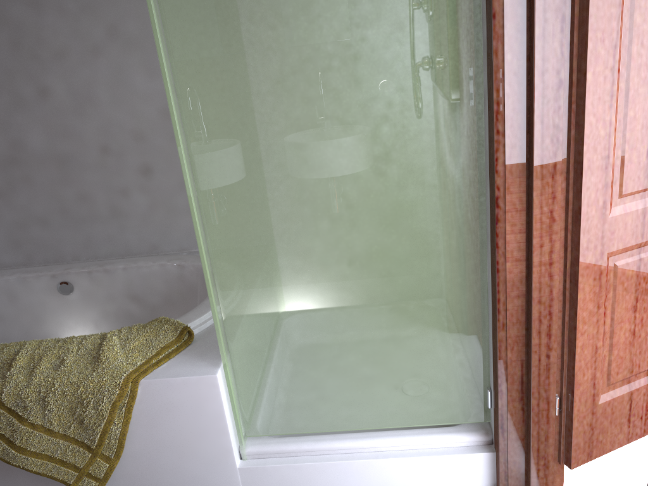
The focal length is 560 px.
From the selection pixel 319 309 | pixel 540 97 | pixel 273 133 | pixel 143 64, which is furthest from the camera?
pixel 143 64

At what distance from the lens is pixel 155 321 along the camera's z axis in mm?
1782

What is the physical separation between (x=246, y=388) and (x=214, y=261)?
406 mm

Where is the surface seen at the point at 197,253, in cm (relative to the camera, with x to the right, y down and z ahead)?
(-57, 5, 254)

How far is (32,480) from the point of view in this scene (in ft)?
5.68

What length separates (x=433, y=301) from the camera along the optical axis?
59.6 inches

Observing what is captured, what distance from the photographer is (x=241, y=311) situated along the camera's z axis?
156 centimetres

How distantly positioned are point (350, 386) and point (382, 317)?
0.24 m

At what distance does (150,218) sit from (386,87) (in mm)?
1542

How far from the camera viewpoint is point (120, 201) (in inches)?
98.8

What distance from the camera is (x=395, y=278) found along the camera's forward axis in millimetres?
1497

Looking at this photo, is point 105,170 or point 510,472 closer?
point 510,472

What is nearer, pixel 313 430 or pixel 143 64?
pixel 313 430

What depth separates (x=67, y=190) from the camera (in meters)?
2.51

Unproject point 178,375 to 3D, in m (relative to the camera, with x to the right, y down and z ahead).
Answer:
(-0.41, 0.37, 1.58)

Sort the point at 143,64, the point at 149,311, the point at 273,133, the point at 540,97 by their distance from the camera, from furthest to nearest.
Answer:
the point at 149,311, the point at 143,64, the point at 273,133, the point at 540,97

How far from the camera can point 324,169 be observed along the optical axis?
4.61 feet

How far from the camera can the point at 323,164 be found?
55.1 inches

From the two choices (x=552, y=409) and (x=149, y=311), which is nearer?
(x=552, y=409)

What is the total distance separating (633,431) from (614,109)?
0.92 m

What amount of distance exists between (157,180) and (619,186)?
1.84 m

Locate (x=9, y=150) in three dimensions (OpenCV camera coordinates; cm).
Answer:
(-138, -40, 246)

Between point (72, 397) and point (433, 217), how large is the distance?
112 cm
